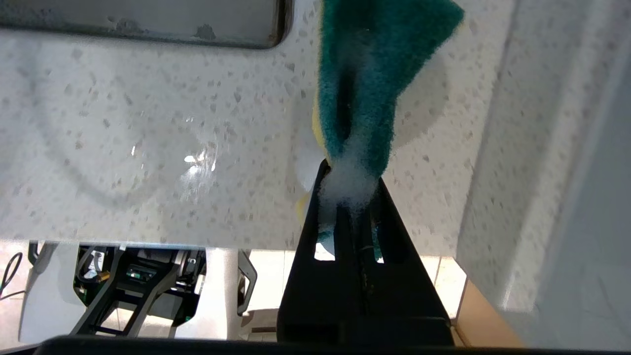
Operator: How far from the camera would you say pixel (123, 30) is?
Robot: Roughly 15.5 centimetres.
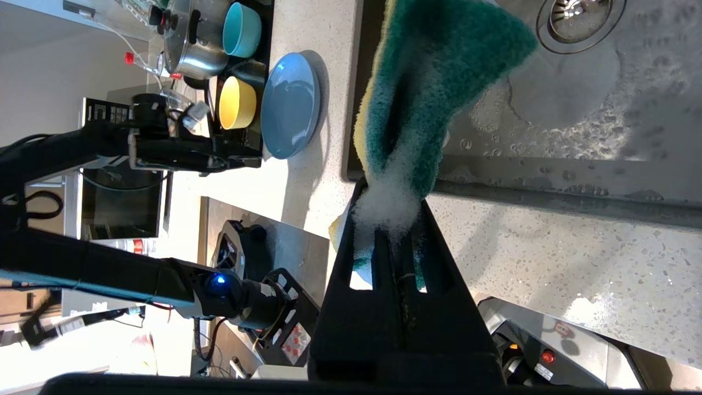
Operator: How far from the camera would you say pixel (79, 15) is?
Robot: Roughly 133.5 centimetres.
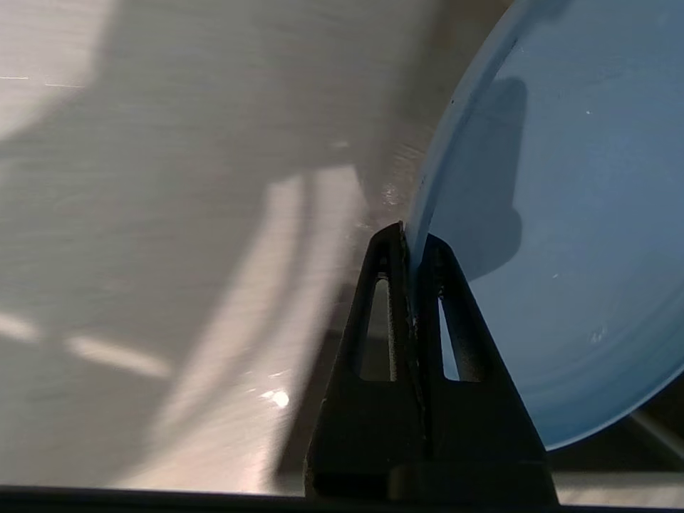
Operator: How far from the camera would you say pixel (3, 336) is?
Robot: Roughly 19.3 centimetres.
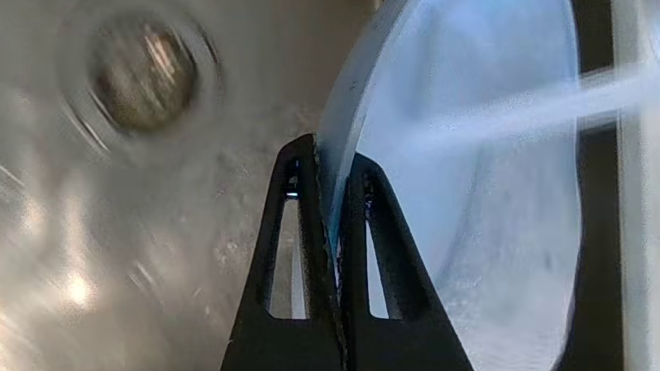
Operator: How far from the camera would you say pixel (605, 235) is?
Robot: Roughly 39.4 centimetres.
